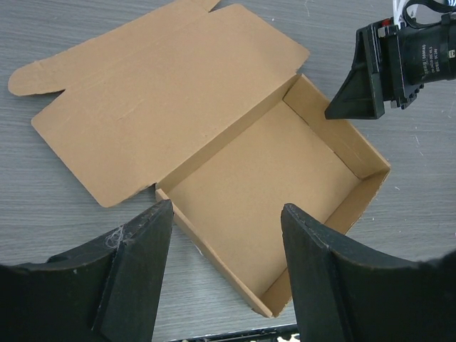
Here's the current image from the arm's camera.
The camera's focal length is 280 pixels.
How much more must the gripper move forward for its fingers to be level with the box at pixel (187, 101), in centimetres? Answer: It's 21.1 centimetres.
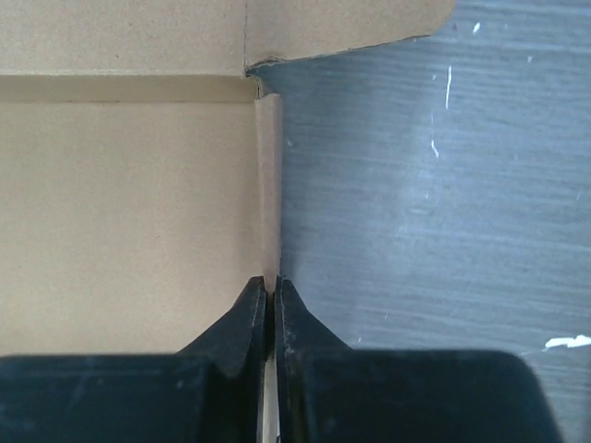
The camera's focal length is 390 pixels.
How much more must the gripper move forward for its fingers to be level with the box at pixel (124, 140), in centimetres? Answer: It's 7.0 centimetres.
